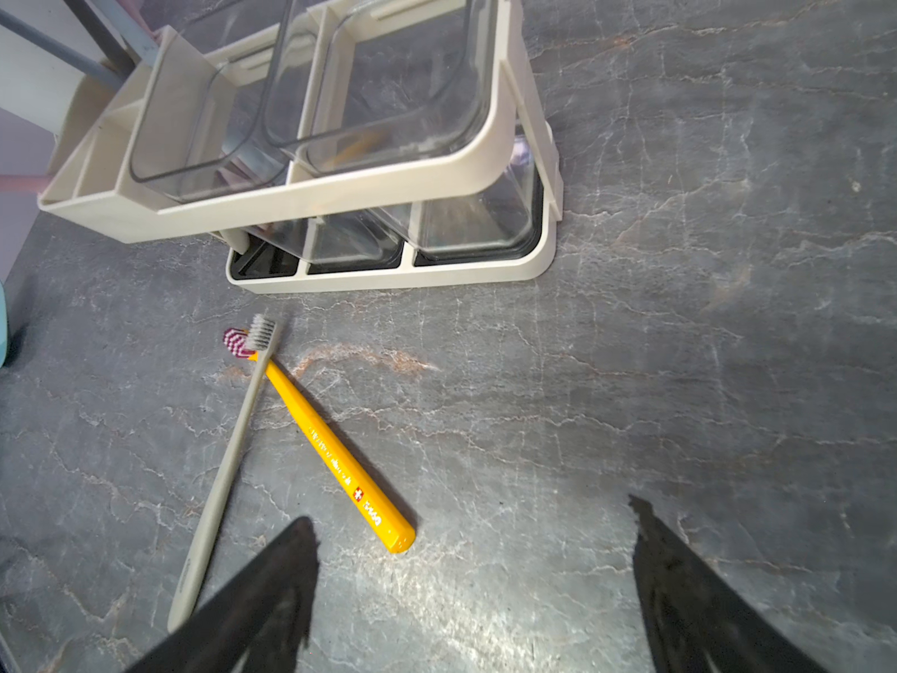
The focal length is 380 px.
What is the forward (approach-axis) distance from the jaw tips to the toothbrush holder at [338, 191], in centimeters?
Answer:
Approximately 7.7cm.
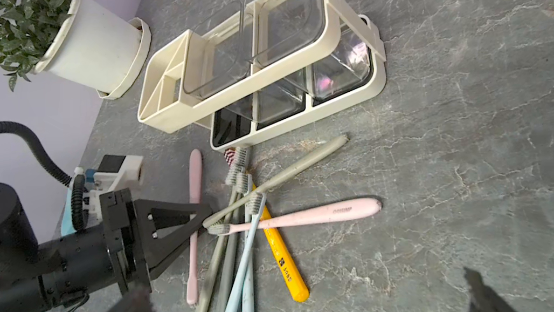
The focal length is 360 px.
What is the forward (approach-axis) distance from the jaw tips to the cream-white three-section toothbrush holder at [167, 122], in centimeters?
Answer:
Approximately 25.4cm.
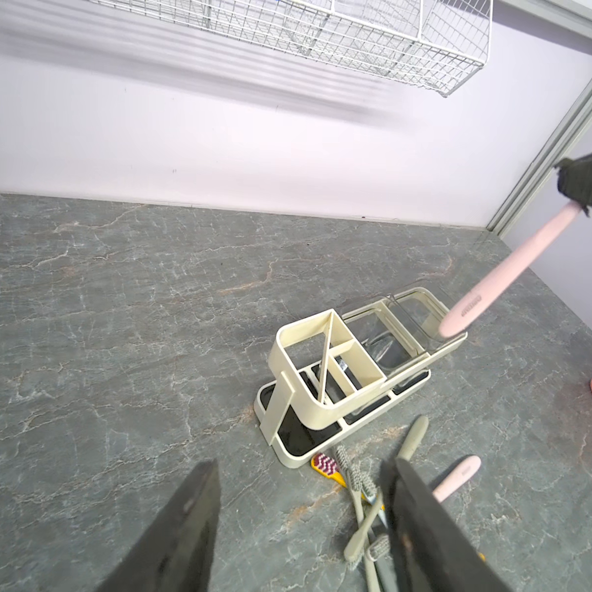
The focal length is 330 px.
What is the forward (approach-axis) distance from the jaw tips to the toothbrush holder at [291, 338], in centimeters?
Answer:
Approximately 19.5cm.
